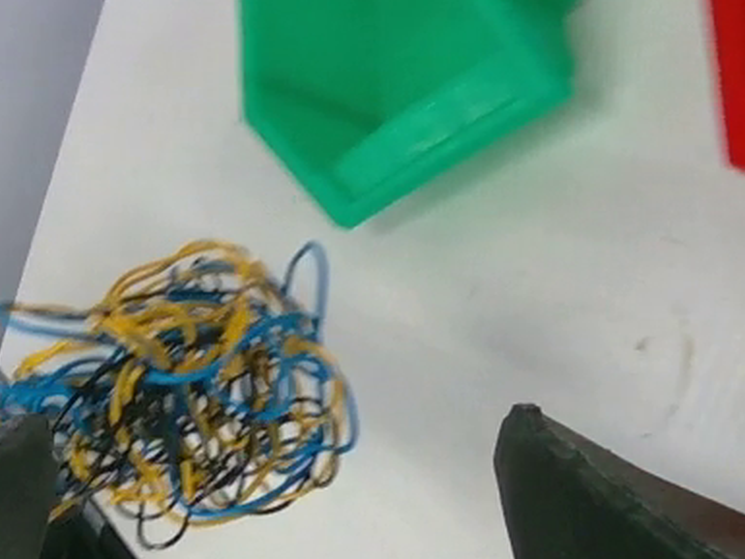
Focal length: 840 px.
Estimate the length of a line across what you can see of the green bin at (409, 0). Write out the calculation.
True span ≈ 13.5 cm
Edge pixels: (243, 43), (563, 28)
Span in pixels = √((563 − 243)² + (43 − 28)²) = 320 px
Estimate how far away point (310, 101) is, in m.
0.373
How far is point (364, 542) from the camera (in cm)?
36.5
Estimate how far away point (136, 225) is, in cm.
60.2
